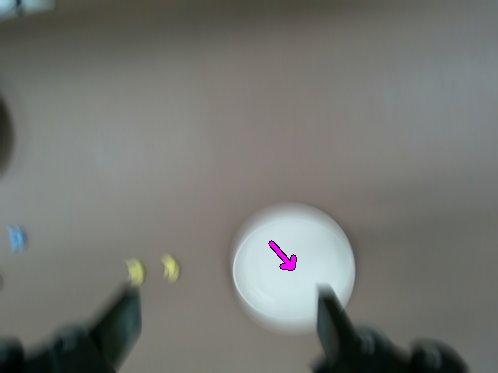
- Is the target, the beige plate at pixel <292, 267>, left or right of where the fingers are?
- Right.
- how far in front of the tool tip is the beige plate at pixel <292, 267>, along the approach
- 33.4 cm.
